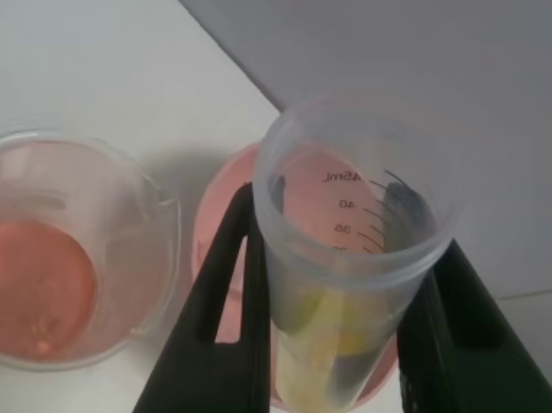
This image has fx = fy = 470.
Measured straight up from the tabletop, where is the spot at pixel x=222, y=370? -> 195 mm.
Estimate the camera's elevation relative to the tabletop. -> 265 mm.
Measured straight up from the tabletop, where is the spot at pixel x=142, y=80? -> 0 mm.
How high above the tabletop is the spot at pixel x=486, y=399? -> 222 mm.
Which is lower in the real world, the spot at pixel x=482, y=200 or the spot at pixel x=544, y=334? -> The spot at pixel x=544, y=334.
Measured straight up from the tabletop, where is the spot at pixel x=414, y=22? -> 130 mm.
